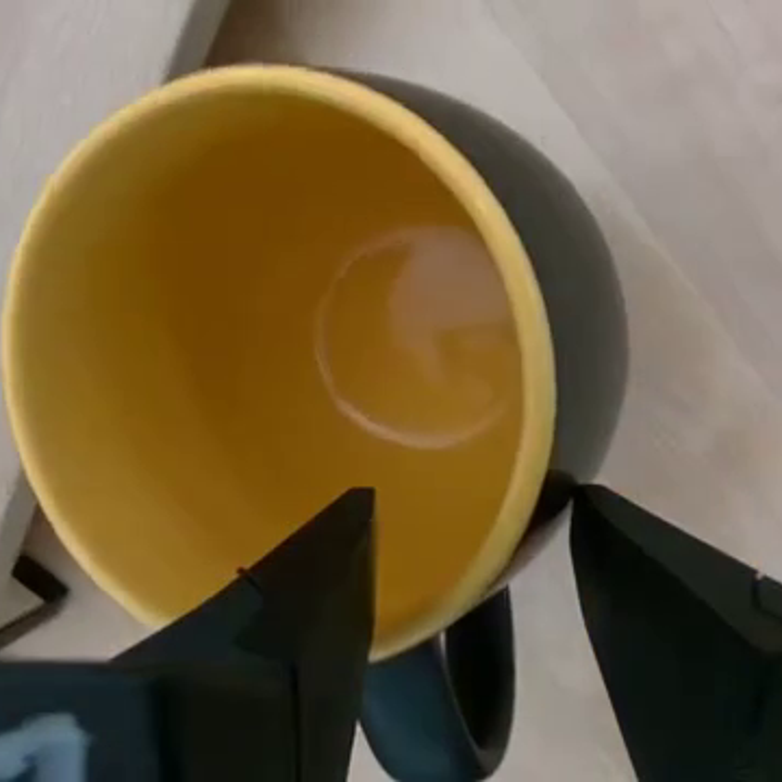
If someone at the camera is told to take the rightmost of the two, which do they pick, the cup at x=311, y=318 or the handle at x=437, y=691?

the handle

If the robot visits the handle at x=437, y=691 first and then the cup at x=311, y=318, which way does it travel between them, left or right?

left

